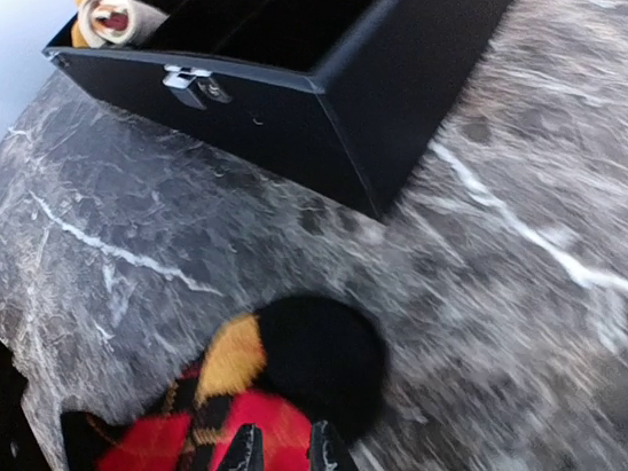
Find the distance between the spot at (314, 146) and the spot at (236, 118). Report lengths in centimeters. Round it.
Looks like 4 centimeters.
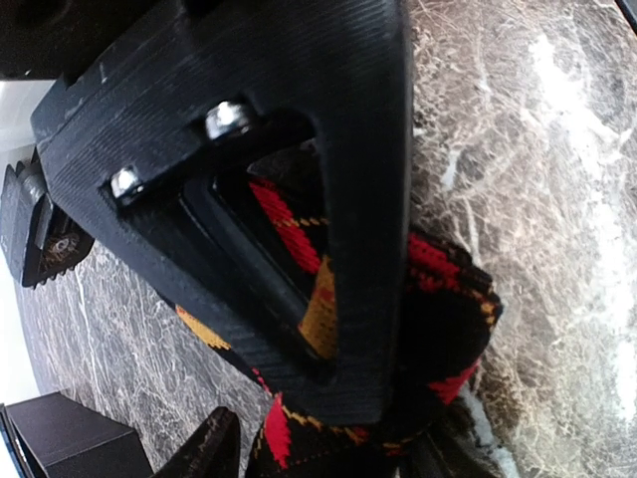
Find the distance between the spot at (162, 34) and the spot at (546, 74). Report lengths in centimeters. Round it.
Looks like 9 centimeters.
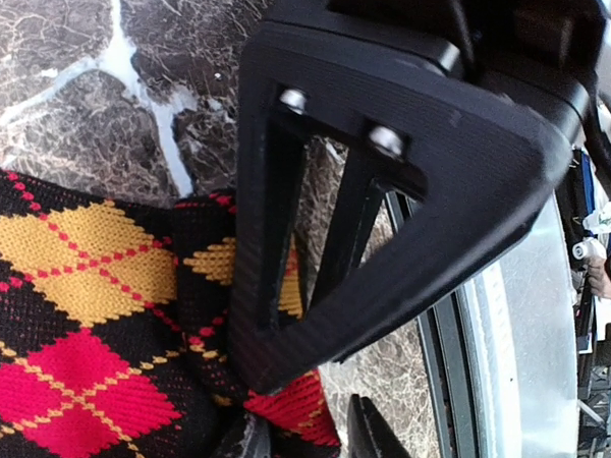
Find the distance between the spot at (275, 396) and the spot at (396, 352). Report lengths in centimeters. Round it.
Looks like 9 centimeters.
